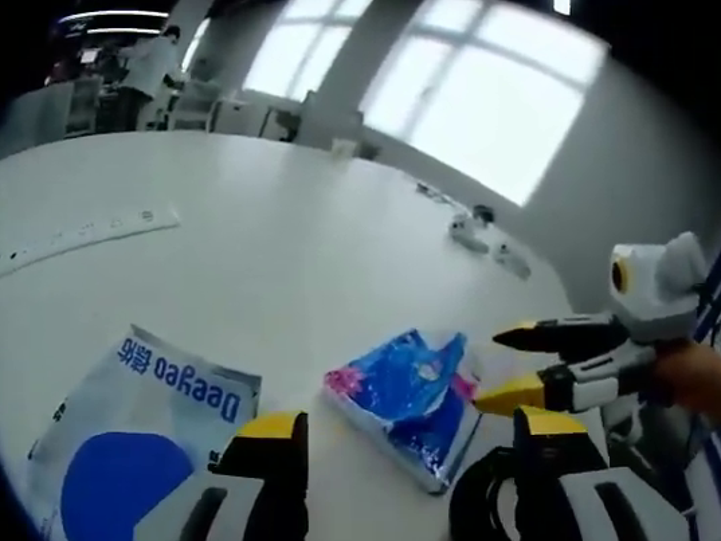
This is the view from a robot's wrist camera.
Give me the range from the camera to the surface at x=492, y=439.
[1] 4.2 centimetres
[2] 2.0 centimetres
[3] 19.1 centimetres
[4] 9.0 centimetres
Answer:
3
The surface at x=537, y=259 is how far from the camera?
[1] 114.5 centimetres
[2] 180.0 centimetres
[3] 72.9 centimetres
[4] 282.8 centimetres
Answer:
1
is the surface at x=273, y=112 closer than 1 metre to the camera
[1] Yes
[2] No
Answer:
2
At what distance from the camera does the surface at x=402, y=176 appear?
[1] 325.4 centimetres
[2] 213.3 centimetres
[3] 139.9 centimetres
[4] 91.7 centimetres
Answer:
3
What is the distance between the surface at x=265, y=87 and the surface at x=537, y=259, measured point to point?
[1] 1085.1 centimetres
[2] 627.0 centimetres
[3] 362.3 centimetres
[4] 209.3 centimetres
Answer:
3
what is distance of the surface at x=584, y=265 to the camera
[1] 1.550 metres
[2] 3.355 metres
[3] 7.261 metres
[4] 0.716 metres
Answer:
1
